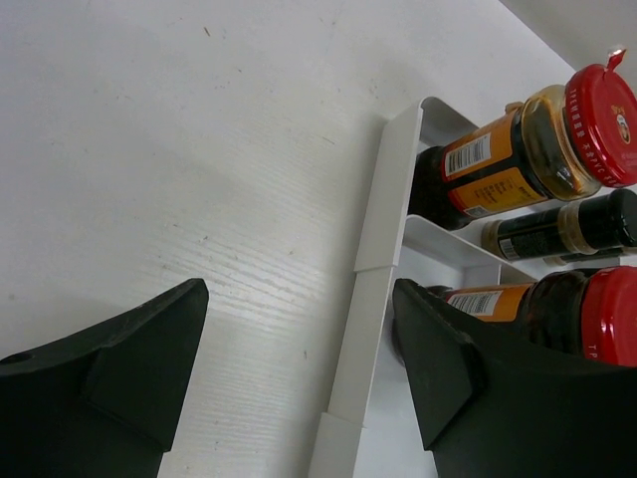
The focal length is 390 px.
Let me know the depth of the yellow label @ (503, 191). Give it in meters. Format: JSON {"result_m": 0.234}
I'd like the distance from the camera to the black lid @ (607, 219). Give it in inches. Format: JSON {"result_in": 9.9}
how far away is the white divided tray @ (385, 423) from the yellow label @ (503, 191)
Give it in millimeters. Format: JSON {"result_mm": 166}
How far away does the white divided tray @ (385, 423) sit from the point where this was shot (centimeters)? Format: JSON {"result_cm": 25.5}
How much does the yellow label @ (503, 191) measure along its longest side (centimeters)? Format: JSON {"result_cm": 4.9}
